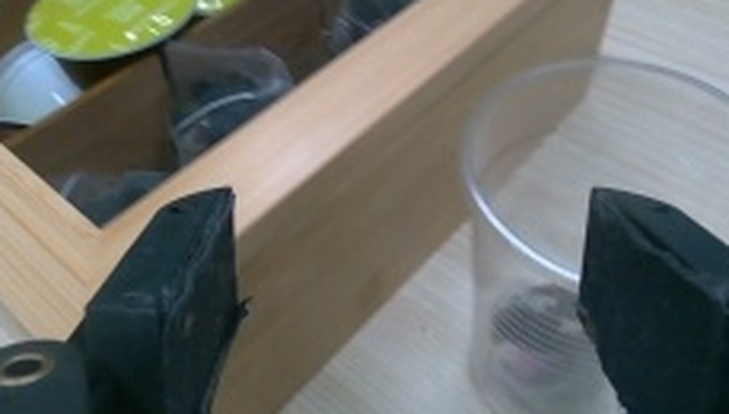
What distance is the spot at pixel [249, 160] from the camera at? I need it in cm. 16.1 cm.
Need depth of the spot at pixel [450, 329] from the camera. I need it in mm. 230 mm.
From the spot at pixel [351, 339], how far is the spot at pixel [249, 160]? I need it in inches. 3.5 in.
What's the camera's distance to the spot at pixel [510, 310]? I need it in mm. 165 mm.
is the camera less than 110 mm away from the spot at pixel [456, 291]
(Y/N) N.
